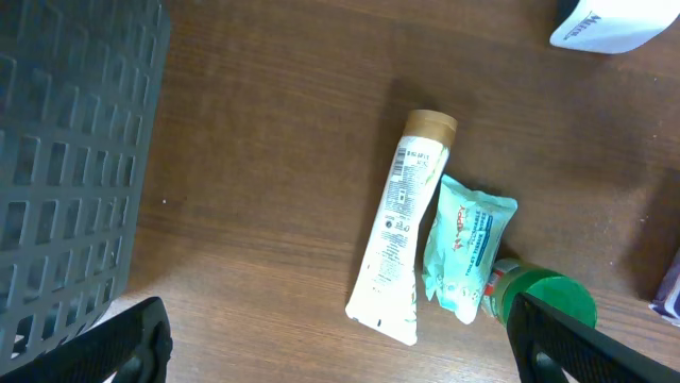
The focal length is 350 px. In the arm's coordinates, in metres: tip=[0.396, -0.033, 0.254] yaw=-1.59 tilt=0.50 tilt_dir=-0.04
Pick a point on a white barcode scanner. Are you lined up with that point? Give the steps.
White barcode scanner: pixel (606, 26)
Going straight down, the gripper lands at: (336, 235)
Gap right in the image ≈ 0.250 m
Gap up in the image ≈ 0.202 m
Image right, in the arm's axes = (cos(yaw), sin(yaw)) = (cos(-1.59), sin(-1.59)) = (-0.019, -1.000)
Image up, in the arm's axes = (-sin(yaw), cos(yaw)) = (1.000, -0.019)
Move = gap right × image right + gap up × image up = 0.250 × (-0.019, -1.000) + 0.202 × (1.000, -0.019) = (0.197, -0.254) m
Goal = tip + move = (0.396, -0.033) + (0.197, -0.254) = (0.593, -0.287) m
Distance to move = √(0.197² + (-0.254)²) = 0.321 m
Lined up (within 0.02 m)? 0.321 ≥ 0.02, so no
